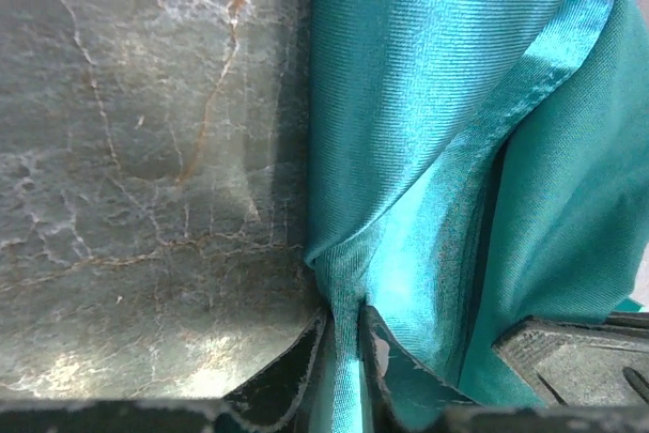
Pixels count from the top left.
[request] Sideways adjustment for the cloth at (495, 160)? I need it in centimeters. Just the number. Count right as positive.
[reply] +4.7
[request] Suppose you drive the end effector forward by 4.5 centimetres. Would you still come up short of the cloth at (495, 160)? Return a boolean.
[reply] false
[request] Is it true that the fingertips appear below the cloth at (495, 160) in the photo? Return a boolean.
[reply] true
